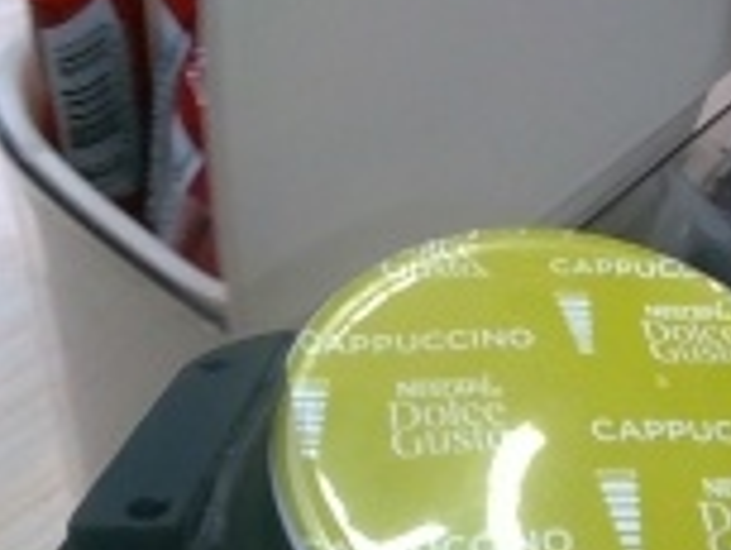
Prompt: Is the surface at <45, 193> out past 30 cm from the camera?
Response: no

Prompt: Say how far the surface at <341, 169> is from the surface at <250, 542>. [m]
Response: 0.054 m

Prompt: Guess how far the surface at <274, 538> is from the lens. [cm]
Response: 8.5 cm

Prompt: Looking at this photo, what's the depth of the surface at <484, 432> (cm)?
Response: 8.2 cm

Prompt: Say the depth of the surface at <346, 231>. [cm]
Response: 12.7 cm

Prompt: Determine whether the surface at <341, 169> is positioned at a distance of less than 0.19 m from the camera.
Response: yes

